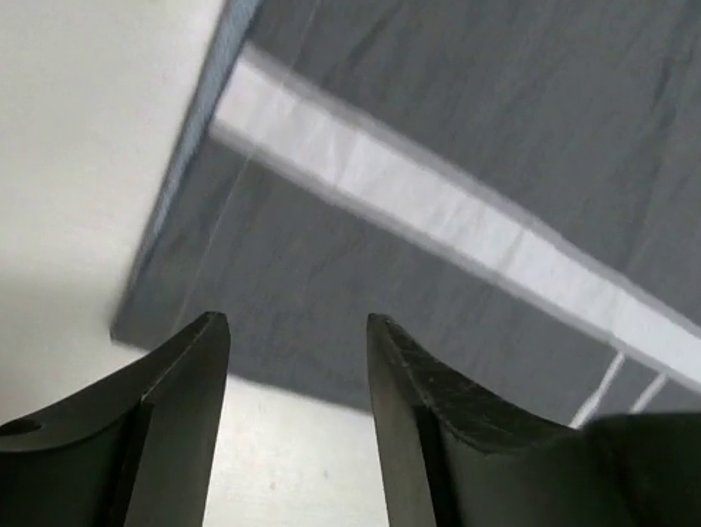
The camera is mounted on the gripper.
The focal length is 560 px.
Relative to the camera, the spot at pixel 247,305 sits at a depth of two hundred twenty-two millimetres.
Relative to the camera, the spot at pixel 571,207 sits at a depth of two hundred eighty-eight millimetres.
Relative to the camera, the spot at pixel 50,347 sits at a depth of one hundred ninety-three millimetres.
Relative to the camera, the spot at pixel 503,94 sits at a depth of two hundred fifty-five millimetres.
